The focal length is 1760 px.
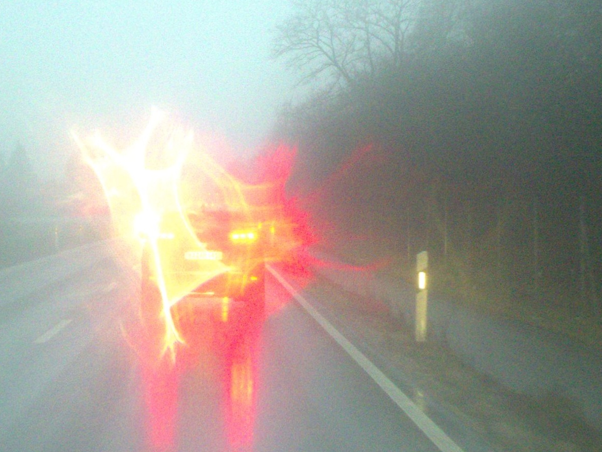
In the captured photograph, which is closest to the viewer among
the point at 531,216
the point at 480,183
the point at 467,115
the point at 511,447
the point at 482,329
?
the point at 511,447

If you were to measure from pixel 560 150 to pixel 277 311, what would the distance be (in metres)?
11.4

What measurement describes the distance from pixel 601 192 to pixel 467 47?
16859mm

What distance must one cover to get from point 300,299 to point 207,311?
1.27m

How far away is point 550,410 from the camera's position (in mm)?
13833

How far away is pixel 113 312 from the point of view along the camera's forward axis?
23.7 m

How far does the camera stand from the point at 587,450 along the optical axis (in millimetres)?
11902

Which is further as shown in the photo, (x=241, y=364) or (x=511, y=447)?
(x=241, y=364)

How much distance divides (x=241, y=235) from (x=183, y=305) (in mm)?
1225

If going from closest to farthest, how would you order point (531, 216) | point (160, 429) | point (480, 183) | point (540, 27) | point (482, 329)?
point (482, 329)
point (160, 429)
point (540, 27)
point (531, 216)
point (480, 183)

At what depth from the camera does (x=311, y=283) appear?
23.8m

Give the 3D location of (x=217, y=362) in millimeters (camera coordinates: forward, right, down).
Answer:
(23746, -1121, 1819)

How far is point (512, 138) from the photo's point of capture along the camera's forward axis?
53025 mm

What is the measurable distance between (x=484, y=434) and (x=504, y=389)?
359 cm

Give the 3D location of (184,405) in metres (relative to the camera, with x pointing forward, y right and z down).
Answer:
(23.71, -1.57, 2.40)

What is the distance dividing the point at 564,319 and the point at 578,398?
46.8ft

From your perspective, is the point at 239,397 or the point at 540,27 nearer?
the point at 239,397

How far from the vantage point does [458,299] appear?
20.5 m

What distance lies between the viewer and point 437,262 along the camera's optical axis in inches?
808

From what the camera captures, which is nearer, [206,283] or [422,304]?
[422,304]

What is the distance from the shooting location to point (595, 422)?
1296cm

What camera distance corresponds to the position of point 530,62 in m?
31.5

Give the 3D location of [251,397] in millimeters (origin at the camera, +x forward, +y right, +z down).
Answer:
(23837, -668, 2299)
